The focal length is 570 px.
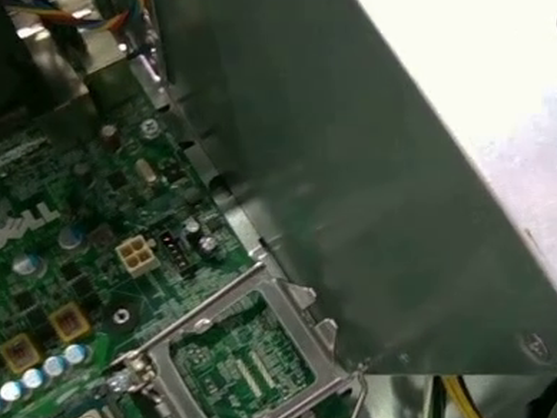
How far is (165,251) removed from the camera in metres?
0.20

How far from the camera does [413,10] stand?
3.06 inches

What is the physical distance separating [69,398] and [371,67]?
0.16 meters

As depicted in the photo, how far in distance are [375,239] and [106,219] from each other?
124 millimetres

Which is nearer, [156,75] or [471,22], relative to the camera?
[471,22]

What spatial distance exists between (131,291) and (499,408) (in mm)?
148

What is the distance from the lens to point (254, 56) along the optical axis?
0.12 meters

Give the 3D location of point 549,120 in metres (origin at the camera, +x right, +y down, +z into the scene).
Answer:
(0.036, -0.012, 0.075)

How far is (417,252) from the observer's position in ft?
0.33

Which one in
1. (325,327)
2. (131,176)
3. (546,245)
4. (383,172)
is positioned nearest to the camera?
(546,245)

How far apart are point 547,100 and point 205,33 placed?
0.309ft

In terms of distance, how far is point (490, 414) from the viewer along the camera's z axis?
0.21 metres

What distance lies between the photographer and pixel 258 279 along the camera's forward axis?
0.21 meters

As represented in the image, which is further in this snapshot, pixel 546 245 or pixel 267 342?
pixel 267 342

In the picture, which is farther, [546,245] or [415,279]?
[415,279]

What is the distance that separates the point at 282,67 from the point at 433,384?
12.9cm

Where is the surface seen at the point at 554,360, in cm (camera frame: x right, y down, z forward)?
(4.0, 2.2, 7.7)

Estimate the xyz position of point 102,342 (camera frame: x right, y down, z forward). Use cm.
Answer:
(-6.1, 4.6, 19.6)

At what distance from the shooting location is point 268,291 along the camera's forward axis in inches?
7.91

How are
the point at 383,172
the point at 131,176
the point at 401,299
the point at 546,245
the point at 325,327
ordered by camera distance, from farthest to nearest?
the point at 131,176 → the point at 325,327 → the point at 401,299 → the point at 383,172 → the point at 546,245

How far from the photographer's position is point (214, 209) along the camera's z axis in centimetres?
21.3

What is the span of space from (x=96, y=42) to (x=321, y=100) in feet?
0.39

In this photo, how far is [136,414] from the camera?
0.19 metres
